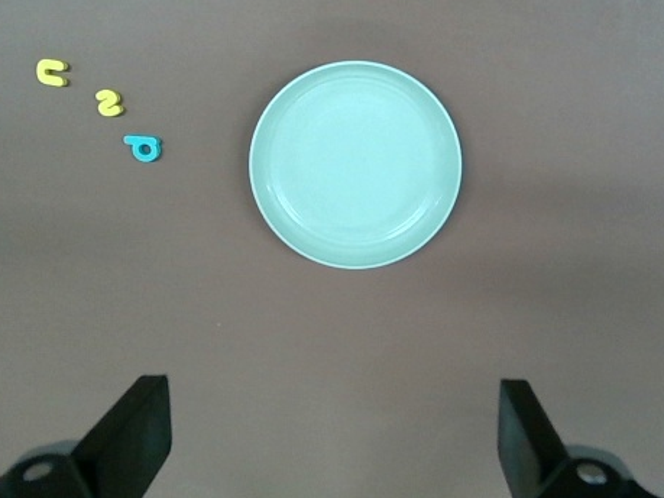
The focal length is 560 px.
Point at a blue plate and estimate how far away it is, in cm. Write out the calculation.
Position in the image: (355, 170)
Endpoints: (249, 165), (460, 165)
Apparent size = 460 − 249 = 211 px
Physical size ≈ 19.7 cm
Distance from the camera = focal length × physical size ÷ apparent size = 560 × 19.7 ÷ 211 = 52.3 cm
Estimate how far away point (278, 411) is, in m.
0.608
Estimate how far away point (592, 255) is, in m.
0.571
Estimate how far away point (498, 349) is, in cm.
59.4
